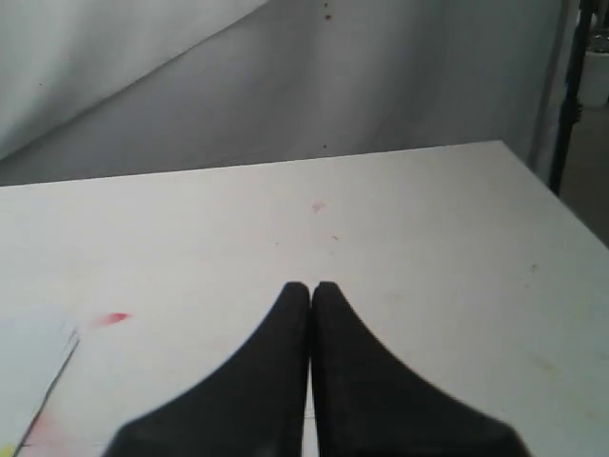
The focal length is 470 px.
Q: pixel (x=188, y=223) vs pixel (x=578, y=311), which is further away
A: pixel (x=188, y=223)
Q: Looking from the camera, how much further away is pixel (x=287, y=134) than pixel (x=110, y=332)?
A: 53.3 cm
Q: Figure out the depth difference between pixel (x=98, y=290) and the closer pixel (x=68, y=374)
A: 8.5 cm
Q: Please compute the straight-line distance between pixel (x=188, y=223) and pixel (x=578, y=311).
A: 40.1 cm
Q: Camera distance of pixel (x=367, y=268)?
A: 46.1 cm
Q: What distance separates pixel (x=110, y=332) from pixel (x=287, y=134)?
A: 60.6 cm
